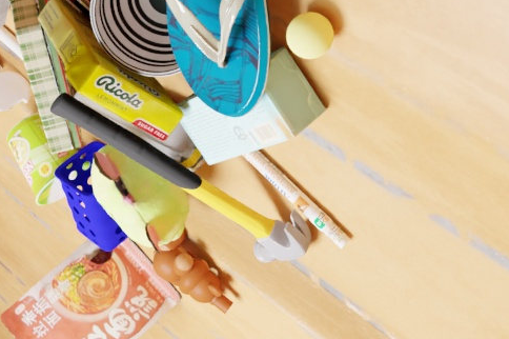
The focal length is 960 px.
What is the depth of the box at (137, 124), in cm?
111.9
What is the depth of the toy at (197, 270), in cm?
128.9
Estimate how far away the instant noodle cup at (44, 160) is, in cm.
139.3
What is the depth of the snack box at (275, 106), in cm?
96.1
